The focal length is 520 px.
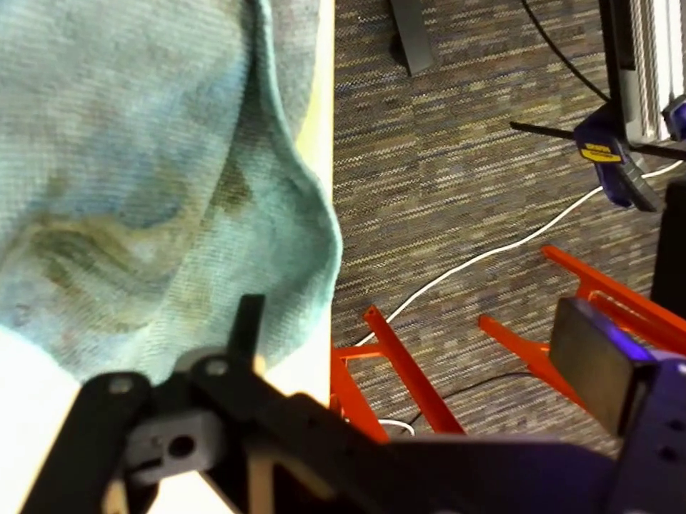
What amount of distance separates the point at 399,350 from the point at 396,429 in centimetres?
54.0

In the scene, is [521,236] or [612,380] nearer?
[612,380]

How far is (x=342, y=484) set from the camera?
7.6 cm

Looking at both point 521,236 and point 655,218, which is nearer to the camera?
point 521,236

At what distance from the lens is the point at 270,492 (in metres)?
0.096

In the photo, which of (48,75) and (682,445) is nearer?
(682,445)

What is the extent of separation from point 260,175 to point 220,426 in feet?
0.385

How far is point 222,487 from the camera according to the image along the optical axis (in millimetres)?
107

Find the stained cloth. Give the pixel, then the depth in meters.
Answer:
[142,178], 0.139 meters

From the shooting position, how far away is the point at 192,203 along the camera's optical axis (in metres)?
0.159

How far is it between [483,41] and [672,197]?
85.3 cm

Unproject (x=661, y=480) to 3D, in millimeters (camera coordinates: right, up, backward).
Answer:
(46, -32, -78)

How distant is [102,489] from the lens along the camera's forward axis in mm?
77

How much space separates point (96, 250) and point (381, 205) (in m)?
1.250

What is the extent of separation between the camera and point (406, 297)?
152.0 centimetres

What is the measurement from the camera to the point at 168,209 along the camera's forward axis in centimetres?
14.9

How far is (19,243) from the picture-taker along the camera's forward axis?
137 millimetres

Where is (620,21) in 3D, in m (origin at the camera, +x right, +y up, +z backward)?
(0.253, 0.216, -0.493)
